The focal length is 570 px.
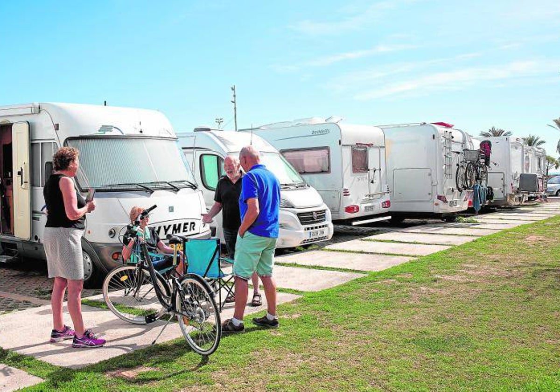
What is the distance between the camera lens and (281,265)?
32.3ft

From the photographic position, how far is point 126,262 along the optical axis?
6.22 meters

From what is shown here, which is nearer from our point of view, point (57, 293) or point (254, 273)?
point (57, 293)

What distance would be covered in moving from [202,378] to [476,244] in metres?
8.84

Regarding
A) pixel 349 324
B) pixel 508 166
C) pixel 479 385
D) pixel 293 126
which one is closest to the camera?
pixel 479 385

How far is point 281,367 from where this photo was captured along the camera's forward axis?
472cm

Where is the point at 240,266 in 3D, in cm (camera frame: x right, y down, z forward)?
(-39, 69, 566)

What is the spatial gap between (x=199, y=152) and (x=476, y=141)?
13.2 metres

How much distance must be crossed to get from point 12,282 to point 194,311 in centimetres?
519

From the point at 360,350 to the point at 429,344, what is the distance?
0.67m

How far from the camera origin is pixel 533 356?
482 centimetres

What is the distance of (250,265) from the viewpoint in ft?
18.5

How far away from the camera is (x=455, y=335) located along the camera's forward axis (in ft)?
18.0

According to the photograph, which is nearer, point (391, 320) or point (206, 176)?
point (391, 320)

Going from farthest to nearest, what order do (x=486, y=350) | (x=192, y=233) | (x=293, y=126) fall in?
(x=293, y=126) > (x=192, y=233) > (x=486, y=350)

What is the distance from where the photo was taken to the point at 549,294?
7055 millimetres

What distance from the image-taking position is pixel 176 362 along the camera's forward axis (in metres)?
4.89

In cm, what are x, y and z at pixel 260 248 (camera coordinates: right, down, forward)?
(-19, 52, 569)

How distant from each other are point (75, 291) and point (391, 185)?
41.4ft

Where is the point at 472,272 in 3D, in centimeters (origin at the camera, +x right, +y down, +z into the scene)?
(296, 117, 878)

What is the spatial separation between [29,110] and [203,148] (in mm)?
3544

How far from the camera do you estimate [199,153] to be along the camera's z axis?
1157 centimetres

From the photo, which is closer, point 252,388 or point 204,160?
point 252,388
